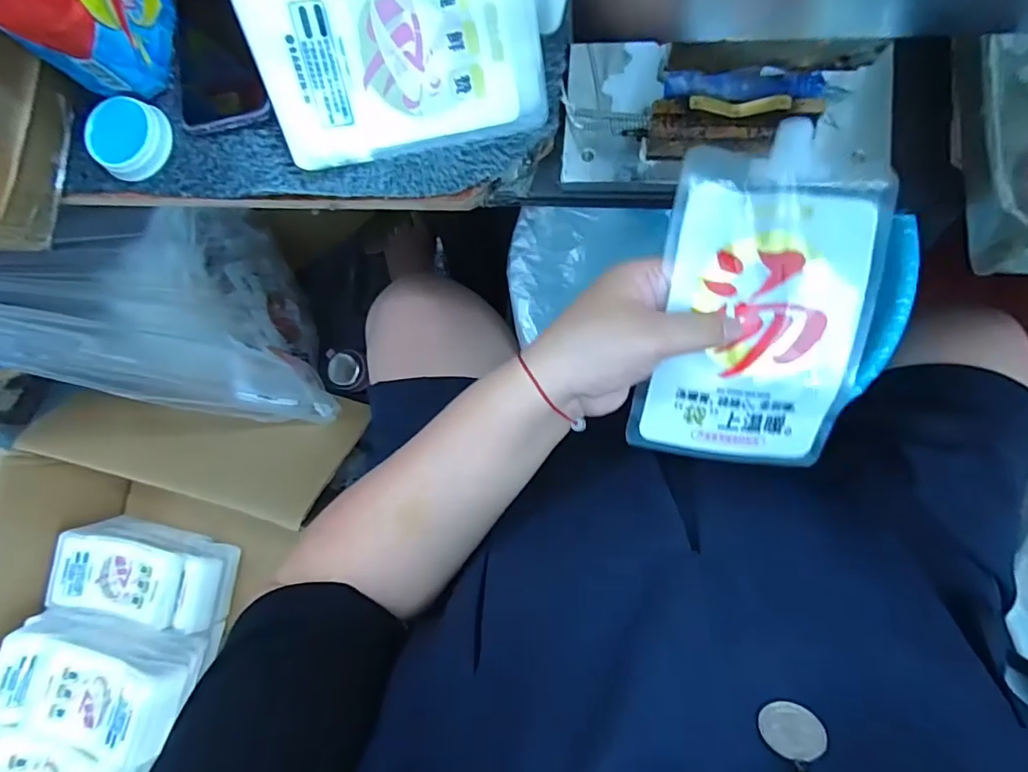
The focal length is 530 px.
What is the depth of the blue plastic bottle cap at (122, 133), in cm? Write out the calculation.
Edge pixels: (83, 138), (173, 138)
Real span ≈ 7.1 cm
Span in the image = 173 - 83 = 90 px
Depth = focal length × real span / span in the image = 530 × 7.1 / 90 = 41.8 cm
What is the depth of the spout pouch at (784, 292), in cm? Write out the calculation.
Edge pixels: (806, 118), (733, 459)
Real span ≈ 21.1 cm
Span in the image = √((806 - 733)² + (459 - 118)²) = 349 px
Depth = focal length × real span / span in the image = 530 × 21.1 / 349 = 32.0 cm
